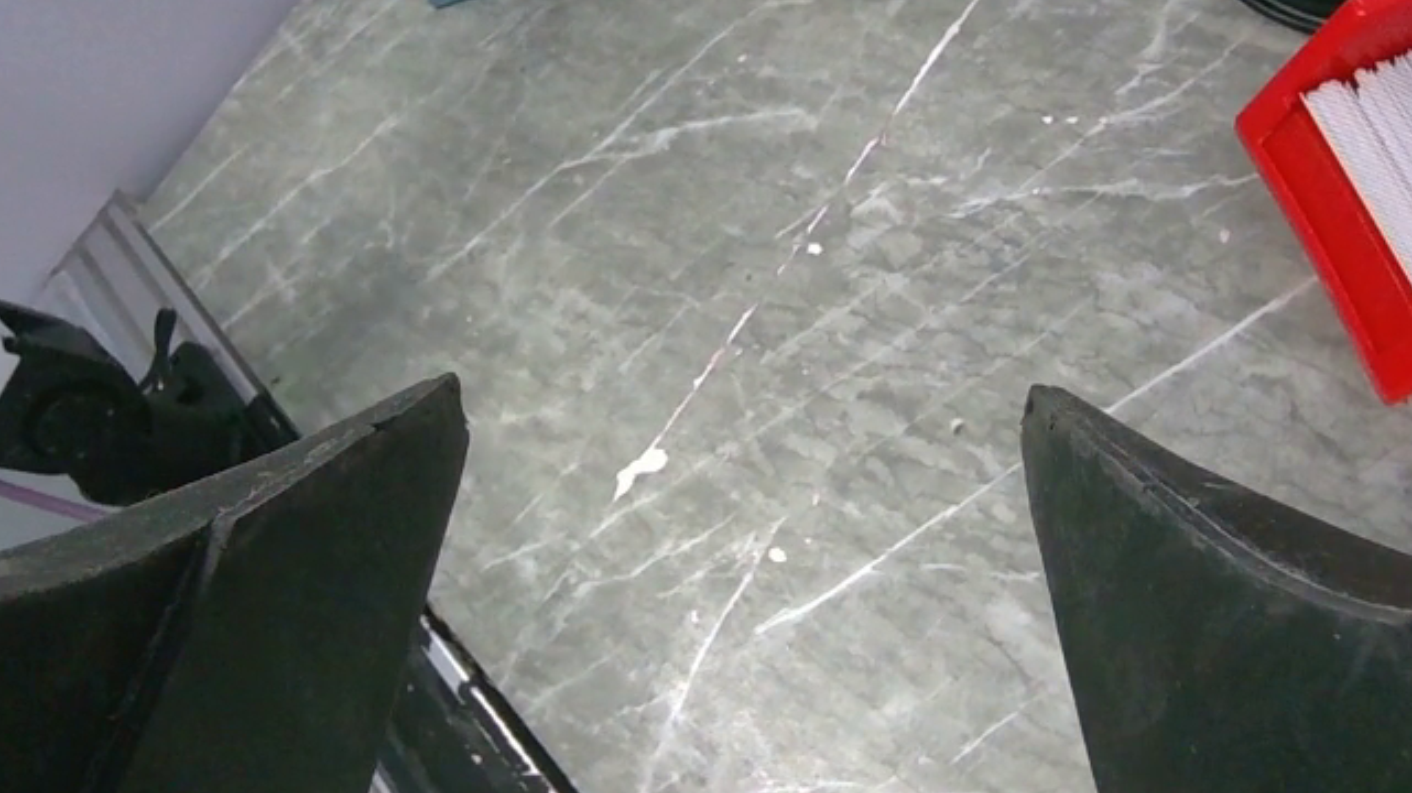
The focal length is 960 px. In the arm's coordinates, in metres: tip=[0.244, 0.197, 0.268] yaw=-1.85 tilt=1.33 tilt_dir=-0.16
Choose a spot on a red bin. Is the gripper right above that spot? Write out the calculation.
Red bin: at (1342, 267)
Going straight down, the gripper lands at: (1050, 591)
Offset right in the image ≈ 0.117 m
Offset up in the image ≈ 0.097 m
Image right, in the arm's axes = (cos(yaw), sin(yaw)) = (cos(-1.85), sin(-1.85)) = (-0.276, -0.961)
Image up, in the arm's axes = (-sin(yaw), cos(yaw)) = (0.961, -0.276)
Move = offset right · image right + offset up · image up = 0.117 · (-0.276, -0.961) + 0.097 · (0.961, -0.276) = (0.061, -0.139) m
Target = tip + move = (0.244, 0.197) + (0.061, -0.139) = (0.305, 0.058) m
Distance to move = √(0.061² + (-0.139)²) = 0.152 m
Lined up (within 0.02 m)? 0.152 ≥ 0.02, so no
